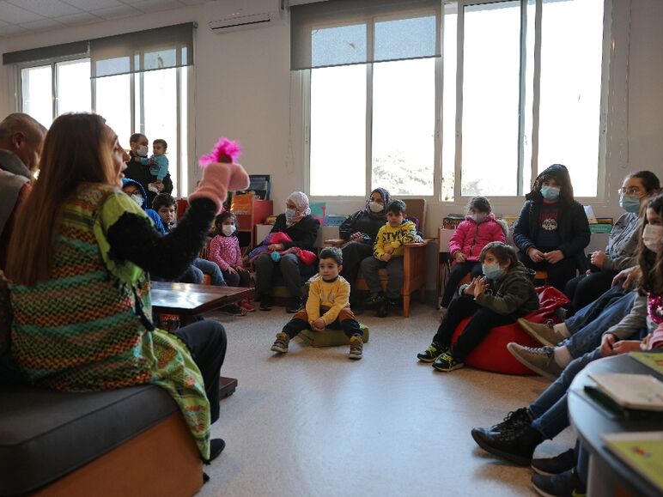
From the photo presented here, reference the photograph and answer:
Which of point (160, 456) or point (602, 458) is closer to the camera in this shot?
point (602, 458)

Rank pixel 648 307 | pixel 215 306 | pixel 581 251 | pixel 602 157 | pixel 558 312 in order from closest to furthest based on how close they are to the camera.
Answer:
pixel 648 307
pixel 215 306
pixel 558 312
pixel 581 251
pixel 602 157

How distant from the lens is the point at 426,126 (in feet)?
17.5

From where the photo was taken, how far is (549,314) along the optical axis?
305 cm

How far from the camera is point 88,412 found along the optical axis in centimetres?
129

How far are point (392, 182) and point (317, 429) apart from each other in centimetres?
365

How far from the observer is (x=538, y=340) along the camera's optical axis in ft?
9.24

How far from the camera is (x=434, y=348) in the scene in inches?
127

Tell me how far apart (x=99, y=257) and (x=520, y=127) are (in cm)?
453

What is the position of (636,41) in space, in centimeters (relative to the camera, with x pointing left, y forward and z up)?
(-256, 451, 174)

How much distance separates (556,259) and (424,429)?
222cm

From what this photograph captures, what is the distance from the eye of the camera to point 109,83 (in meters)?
6.80

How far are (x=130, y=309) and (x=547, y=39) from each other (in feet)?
15.6

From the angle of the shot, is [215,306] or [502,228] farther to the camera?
[502,228]

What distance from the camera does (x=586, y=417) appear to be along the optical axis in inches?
32.3

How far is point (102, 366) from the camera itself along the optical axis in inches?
55.9

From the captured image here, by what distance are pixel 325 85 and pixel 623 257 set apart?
11.7 feet

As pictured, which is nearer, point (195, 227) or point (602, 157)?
point (195, 227)

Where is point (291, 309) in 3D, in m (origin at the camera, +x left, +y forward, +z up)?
(0.35, 4.73, -0.54)

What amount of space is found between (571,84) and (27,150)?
4.53 meters

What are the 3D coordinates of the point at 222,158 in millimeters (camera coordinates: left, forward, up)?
(319, 1562, 265)

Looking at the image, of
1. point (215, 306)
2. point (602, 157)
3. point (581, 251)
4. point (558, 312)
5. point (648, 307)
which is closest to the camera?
point (648, 307)

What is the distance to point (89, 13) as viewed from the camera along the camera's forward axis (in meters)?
6.31
